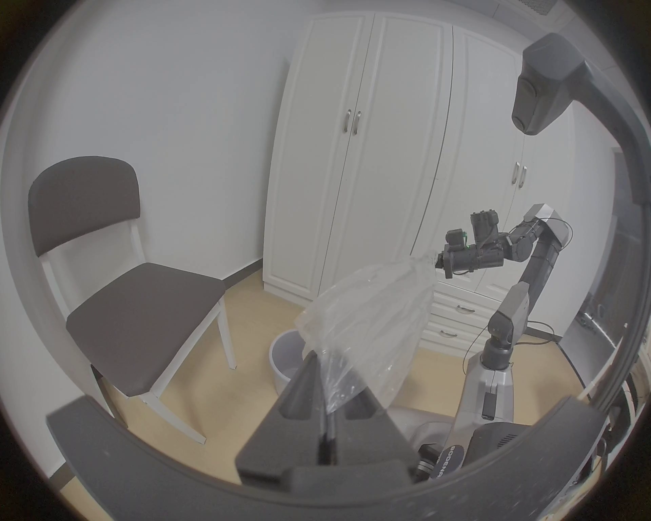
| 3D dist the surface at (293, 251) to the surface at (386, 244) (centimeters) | 50 |
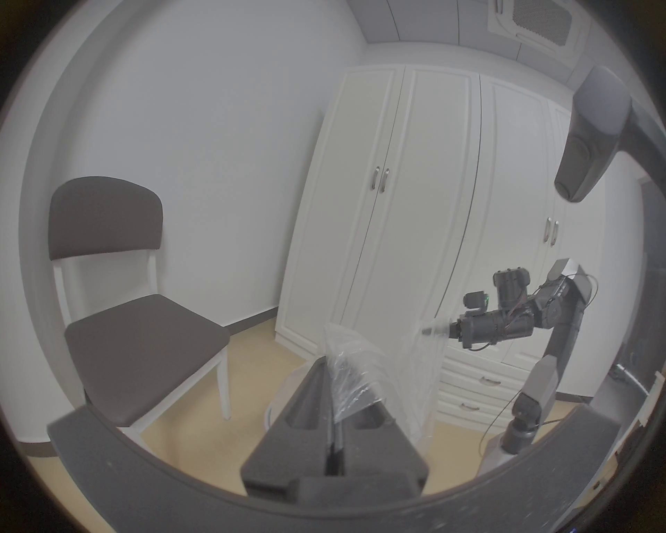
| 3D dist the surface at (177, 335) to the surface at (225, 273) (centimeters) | 57 |
